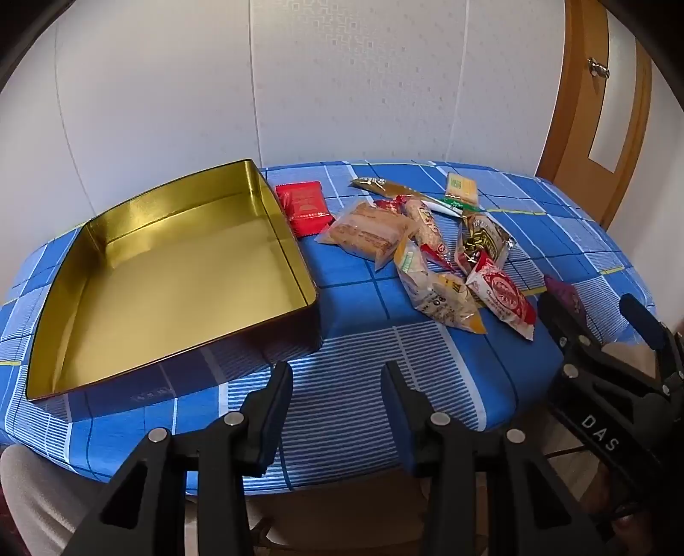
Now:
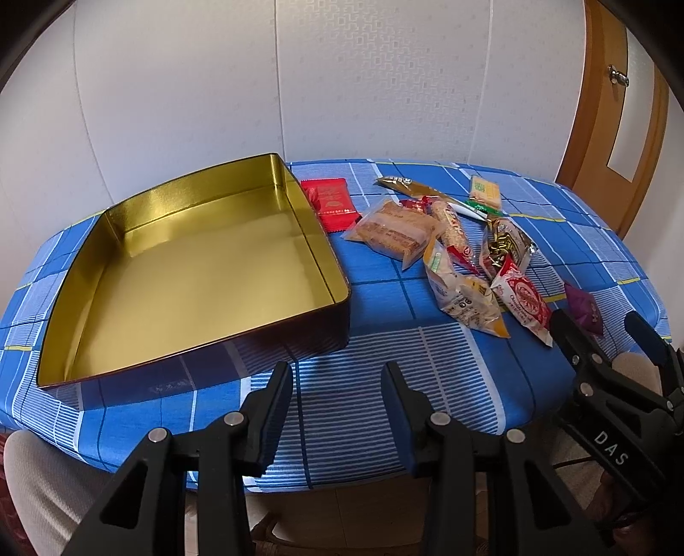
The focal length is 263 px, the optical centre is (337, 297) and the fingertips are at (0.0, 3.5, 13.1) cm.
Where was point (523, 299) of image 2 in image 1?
[500, 293]
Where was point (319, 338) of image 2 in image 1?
[292, 342]
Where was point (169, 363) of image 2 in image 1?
[150, 371]
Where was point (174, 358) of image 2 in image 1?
[155, 366]
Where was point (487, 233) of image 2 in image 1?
[462, 229]
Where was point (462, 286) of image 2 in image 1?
[435, 284]
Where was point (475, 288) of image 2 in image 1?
[448, 285]
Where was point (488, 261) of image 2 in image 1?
[463, 257]
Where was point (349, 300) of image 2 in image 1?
[318, 303]
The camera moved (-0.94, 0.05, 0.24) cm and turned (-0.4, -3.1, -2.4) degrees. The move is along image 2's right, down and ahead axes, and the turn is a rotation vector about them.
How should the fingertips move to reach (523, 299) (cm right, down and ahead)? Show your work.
Same point in image 1: (500, 293)
Lens distortion: too large to triangulate
Depth: about 19.0 cm
Right of the camera: about 16.4 cm
Down from the camera: about 0.2 cm
Offset = (right, down, depth) - fingertips = (16.4, 0.2, 19.0) - (0.0, 3.5, 13.1) = (16.4, -3.3, 5.9) cm
Would closing now pinch that exact spot? no
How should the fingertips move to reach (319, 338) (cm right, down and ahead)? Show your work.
Same point in image 1: (292, 342)
Lens distortion: small
With the camera's turn undone = (292, 342) rotated by (0.4, 3.1, 2.4) degrees = (305, 338)
Parallax in x = 305 - 319 = -14 px
Pixels from centre = 305 - 337 = -32 px
Depth = (focal length * move right - pixels from centre * move ahead) / parallax = (263 * (-0.94) - (-32) * 0.24) / (-14) = (-247.22 - (-7.68)) / (-14) = -239.54 / (-14) = 17.1 cm
Right of the camera = (x - centre x) * depth / focal length = (319 - 337) * 17.1 / 263 = -1.2 cm
Down from the camera = (y - centre y) * depth / focal length = (338 - 297) * 17.1 / 263 = 2.7 cm
Offset = (right, down, depth) - fingertips = (-1.2, 2.7, 17.1) - (0.0, 3.5, 13.1) = (-1.2, -0.8, 4.0) cm
Would closing now pinch that exact spot? no
